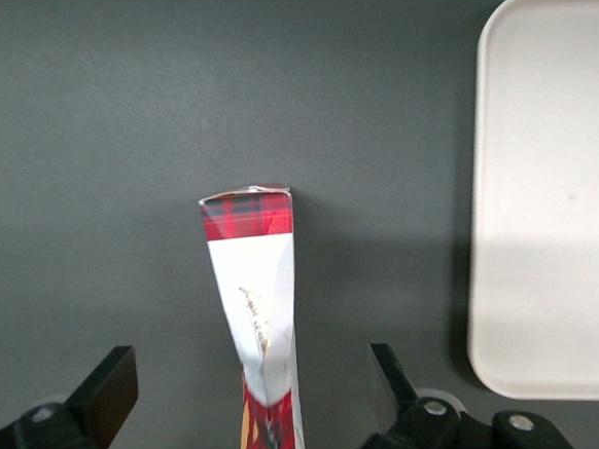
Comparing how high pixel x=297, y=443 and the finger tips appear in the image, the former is lower.
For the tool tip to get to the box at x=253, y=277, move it 0.2 centimeters right, 2.7 centimeters up and 1.0 centimeters forward.
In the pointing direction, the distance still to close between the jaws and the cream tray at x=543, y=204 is 11.0 centimeters.
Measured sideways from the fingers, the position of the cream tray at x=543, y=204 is 19.0 centimeters right.
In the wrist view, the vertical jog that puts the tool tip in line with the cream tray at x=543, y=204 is 4.5 centimeters up.
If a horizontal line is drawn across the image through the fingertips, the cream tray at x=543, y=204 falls above it.
